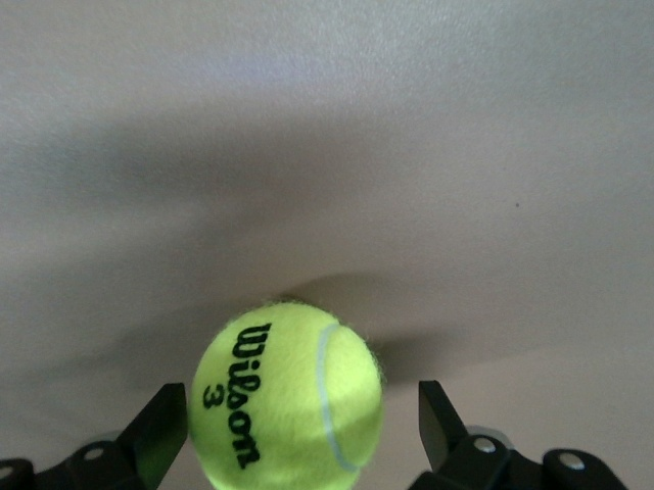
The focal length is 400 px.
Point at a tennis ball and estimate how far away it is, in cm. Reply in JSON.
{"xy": [284, 403], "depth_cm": 11.6}
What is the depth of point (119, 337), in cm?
16.5
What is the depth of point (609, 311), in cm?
17.4
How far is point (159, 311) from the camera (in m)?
0.161
